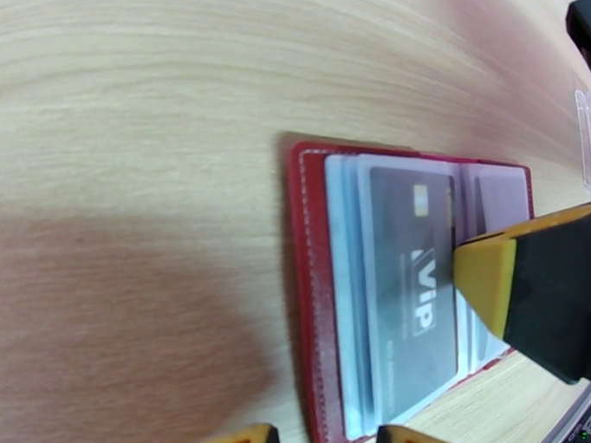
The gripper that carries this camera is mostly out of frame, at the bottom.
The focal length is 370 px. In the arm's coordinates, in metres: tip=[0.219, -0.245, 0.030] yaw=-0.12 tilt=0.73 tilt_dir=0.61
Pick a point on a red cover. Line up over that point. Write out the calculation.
Red cover: at (321, 387)
Spot straight below the gripper: (286, 408)
Gap right in the picture ≈ 0.009 m
Gap up in the picture ≈ 0.008 m
Picture right, in the arm's axes = (cos(yaw), sin(yaw)) = (cos(-0.12), sin(-0.12)) = (0.993, -0.120)
Picture up, in the arm's axes = (-sin(yaw), cos(yaw)) = (0.120, 0.993)
Move = gap right · picture right + gap up · picture up = 0.009 · (0.993, -0.120) + 0.008 · (0.120, 0.993) = (0.010, 0.007) m
Goal = tip + move = (0.219, -0.245) + (0.010, 0.007) = (0.229, -0.238) m
Distance to move = √(0.010² + 0.007²) = 0.012 m
Lined up to begin with (within 0.02 m)? 0.012 < 0.02, so yes
